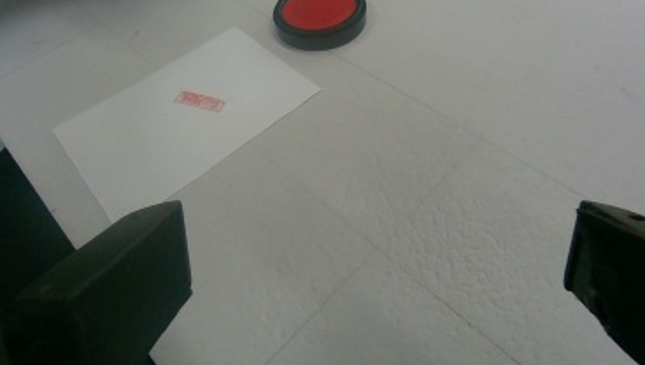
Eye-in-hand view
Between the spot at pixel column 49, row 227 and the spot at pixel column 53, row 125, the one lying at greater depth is the spot at pixel column 53, row 125.
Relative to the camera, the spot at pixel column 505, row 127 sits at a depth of 8.6 inches.
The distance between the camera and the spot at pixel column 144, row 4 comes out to 13.1 inches.
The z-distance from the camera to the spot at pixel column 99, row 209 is 8.7 inches.
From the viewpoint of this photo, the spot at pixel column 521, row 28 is 10.4 inches away.
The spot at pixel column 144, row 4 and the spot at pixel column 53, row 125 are 5.4 inches apart.
